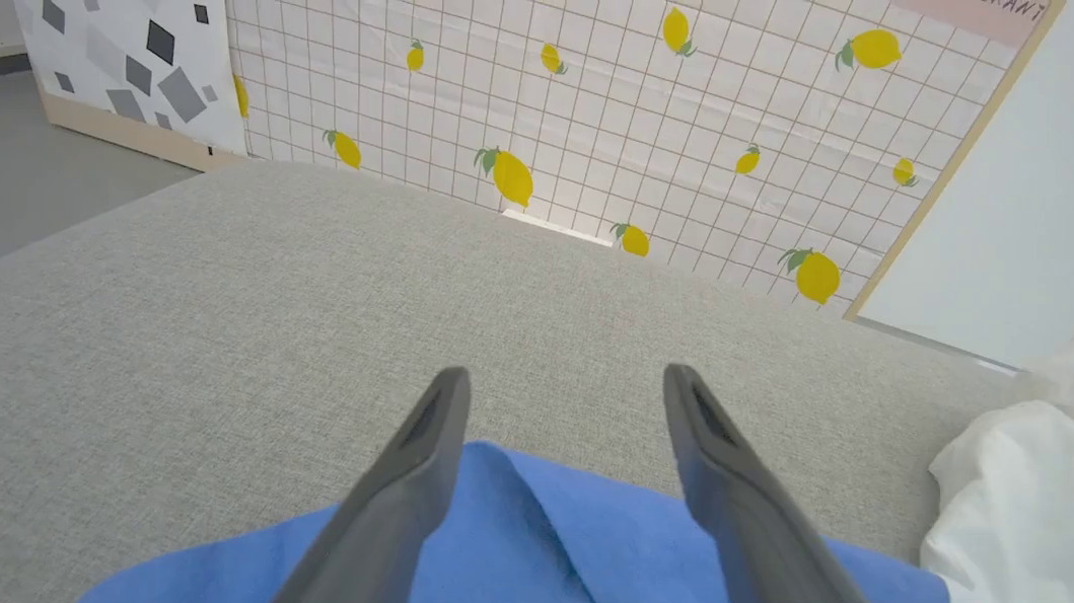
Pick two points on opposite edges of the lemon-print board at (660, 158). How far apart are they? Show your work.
Real size ≈ 126.3 cm
Edges: (268, 158), (960, 158)
Apparent size = 960 − 268 = 692 px
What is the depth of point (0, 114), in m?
1.123
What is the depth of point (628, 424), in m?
0.264
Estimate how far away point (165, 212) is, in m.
0.352
